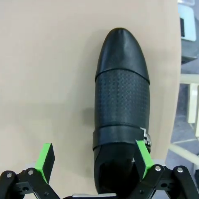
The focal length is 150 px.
Operator: Work out whether the spot at (28, 134) or the shoe at pixel (122, 95) is the more distant one.
Robot: The spot at (28, 134) is further.
Operator: please estimate depth for the spot at (125, 10)
Robot: Somewhere near 0.225 meters.
Operator: What's the depth to the spot at (89, 106)?
Robot: The depth is 0.255 meters.
Operator: The spot at (73, 25) is it farther from camera than the spot at (62, 178)? Reply YES or NO.
Robot: NO.
Operator: What is the Euclidean distance between the shoe at pixel (122, 95) and the spot at (125, 10)?
Robot: Straight line: 0.151 meters.
Operator: I'm wondering how far the spot at (73, 25) is from the spot at (28, 89).
Robot: About 0.139 meters apart.
Operator: What distance is the spot at (28, 89) from the camera at?
Robot: Roughly 0.253 meters.
